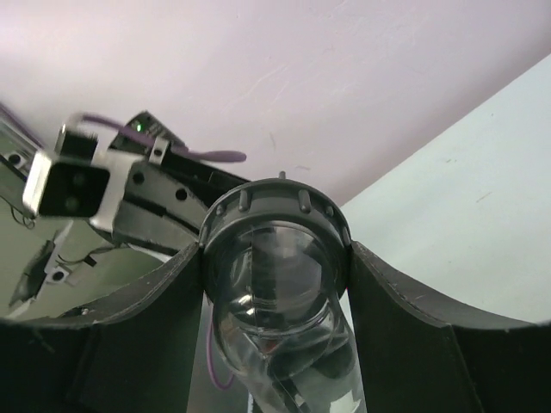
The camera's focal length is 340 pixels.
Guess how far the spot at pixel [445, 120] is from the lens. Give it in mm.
Maybe 745 mm.
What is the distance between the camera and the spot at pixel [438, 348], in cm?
Maybe 6.3 cm.
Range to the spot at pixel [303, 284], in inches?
Estimated at 5.0 in.
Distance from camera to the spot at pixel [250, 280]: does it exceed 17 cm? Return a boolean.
false
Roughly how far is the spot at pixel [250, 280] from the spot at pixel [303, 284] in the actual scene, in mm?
The distance is about 20 mm.
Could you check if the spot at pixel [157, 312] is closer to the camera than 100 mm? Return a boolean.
true
